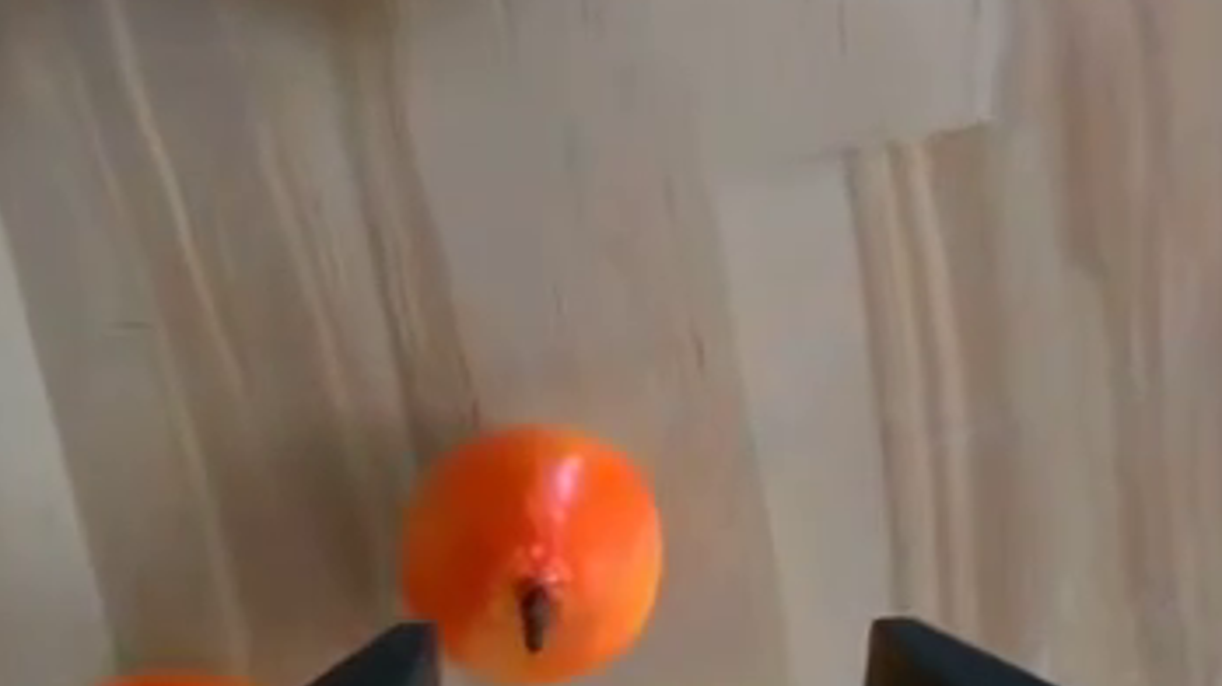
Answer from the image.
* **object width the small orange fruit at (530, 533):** 3 cm.
